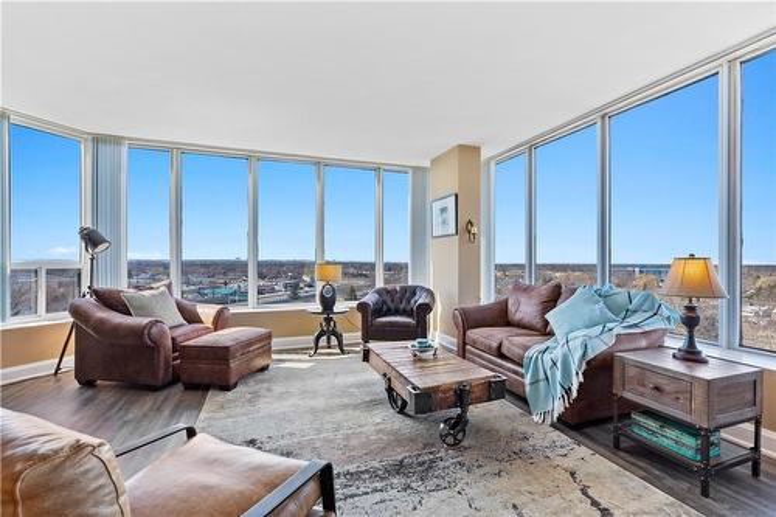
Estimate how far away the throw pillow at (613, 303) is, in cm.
318.2
